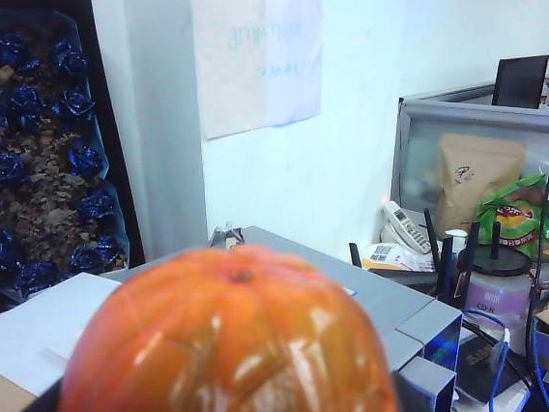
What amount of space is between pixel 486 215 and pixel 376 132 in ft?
1.012

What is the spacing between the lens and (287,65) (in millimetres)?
772

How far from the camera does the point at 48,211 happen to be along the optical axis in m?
0.608

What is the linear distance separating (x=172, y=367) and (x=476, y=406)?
72.5cm

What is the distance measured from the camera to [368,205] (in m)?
1.105

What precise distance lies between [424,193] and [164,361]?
1.302 metres

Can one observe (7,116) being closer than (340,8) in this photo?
Yes

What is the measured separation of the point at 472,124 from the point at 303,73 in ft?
1.869

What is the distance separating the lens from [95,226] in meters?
0.637

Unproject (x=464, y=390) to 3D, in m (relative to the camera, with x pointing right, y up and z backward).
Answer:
(0.279, -0.270, -0.649)

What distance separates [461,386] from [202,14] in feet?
2.171

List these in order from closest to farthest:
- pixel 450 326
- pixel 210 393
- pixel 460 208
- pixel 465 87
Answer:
pixel 210 393 → pixel 450 326 → pixel 460 208 → pixel 465 87

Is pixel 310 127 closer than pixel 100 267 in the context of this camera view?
No

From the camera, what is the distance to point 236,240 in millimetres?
564

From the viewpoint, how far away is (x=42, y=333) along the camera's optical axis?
0.400m

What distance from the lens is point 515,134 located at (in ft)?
3.499

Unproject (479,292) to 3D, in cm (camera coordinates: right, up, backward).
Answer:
(40.4, -17.0, -86.6)

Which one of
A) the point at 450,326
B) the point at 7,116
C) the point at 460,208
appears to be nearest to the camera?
the point at 450,326

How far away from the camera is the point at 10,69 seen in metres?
0.589

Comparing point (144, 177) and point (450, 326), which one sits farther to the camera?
point (144, 177)

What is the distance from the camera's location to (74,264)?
23.72 inches

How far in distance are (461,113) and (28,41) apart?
3.280ft

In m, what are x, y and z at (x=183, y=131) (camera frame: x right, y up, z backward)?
(-0.147, 0.121, -0.706)
